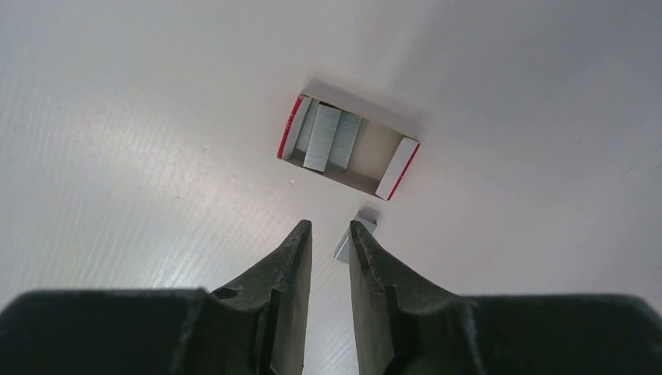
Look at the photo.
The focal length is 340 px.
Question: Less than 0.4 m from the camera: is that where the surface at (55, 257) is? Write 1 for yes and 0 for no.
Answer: 1

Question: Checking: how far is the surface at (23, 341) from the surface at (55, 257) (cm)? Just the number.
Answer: 26.3

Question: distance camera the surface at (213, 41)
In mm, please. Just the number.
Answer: 168

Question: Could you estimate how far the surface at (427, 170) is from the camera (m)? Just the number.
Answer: 0.191

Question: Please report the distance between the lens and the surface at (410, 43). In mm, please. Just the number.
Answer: 165

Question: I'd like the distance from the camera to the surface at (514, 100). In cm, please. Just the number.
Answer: 17.3

